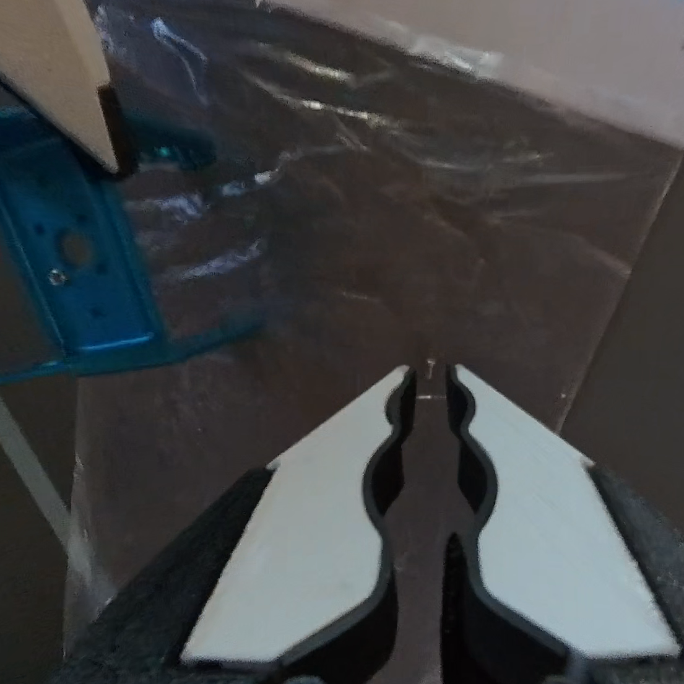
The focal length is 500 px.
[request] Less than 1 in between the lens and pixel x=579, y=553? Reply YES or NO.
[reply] NO
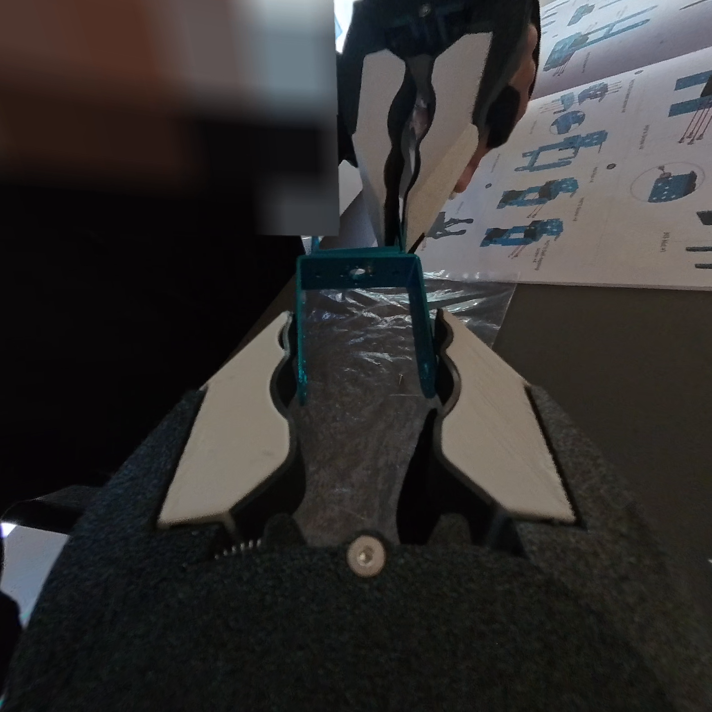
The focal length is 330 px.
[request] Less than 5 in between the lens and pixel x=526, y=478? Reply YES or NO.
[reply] YES
